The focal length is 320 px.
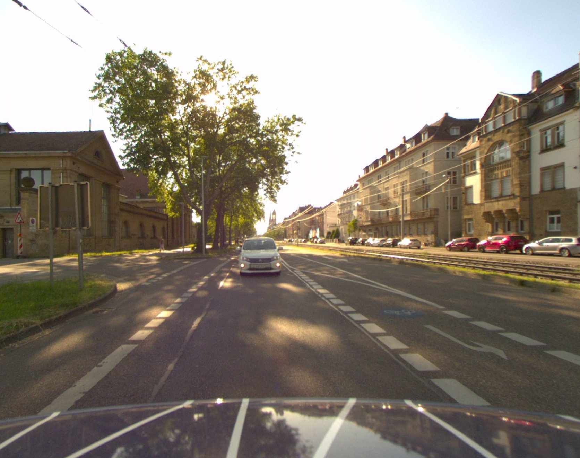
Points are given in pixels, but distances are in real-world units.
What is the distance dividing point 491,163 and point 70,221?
40.7 metres

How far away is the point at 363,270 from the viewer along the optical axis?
47.6ft

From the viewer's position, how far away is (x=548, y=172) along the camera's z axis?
106ft

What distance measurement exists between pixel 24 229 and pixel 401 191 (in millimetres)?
53539

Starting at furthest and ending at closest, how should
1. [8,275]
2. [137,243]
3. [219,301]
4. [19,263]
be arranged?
[137,243] → [19,263] → [8,275] → [219,301]

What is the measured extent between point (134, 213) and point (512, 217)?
40.5m

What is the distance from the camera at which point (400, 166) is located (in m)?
59.9

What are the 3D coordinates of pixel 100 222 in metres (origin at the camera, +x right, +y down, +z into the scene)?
(-17.57, -0.57, 26.87)

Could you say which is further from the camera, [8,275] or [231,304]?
[8,275]

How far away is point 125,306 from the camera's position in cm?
736

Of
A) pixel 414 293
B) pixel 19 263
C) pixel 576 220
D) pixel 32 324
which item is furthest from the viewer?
pixel 576 220

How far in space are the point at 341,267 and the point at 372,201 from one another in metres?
58.2

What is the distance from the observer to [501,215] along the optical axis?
36625 millimetres

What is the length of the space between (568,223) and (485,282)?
2631 centimetres

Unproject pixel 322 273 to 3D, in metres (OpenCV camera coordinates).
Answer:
(1.23, 1.88, 13.55)

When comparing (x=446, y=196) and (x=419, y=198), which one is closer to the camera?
(x=446, y=196)

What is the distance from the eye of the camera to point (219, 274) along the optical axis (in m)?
13.3

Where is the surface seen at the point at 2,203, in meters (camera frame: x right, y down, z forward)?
(-22.23, -2.02, 21.49)

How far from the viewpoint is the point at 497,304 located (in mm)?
7567

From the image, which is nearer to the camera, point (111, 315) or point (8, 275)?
point (111, 315)

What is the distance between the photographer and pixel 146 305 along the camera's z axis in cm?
755

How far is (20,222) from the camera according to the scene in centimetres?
1750

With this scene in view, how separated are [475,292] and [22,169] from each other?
2921 centimetres
